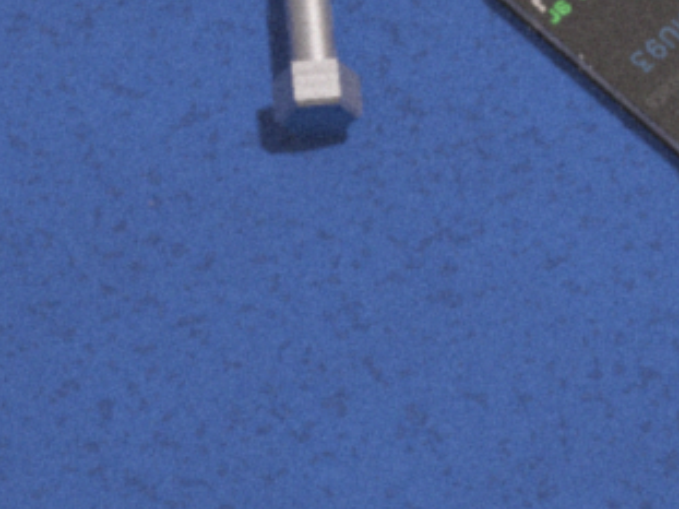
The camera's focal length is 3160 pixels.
measured distance the spot at pixel (653,195) to the bolt at (313,68) - 11.8 cm
measured distance the spot at pixel (68,60) to the spot at pixel (542,337) - 18.6 cm
measured distance the spot at pixel (387,354) to the spot at pixel (232,186) - 7.9 cm
measured distance the spot at pixel (564,433) to the spot at pixel (182,178) - 15.3 cm
sensor-to-spot at pixel (68,60) distance - 105.6 cm
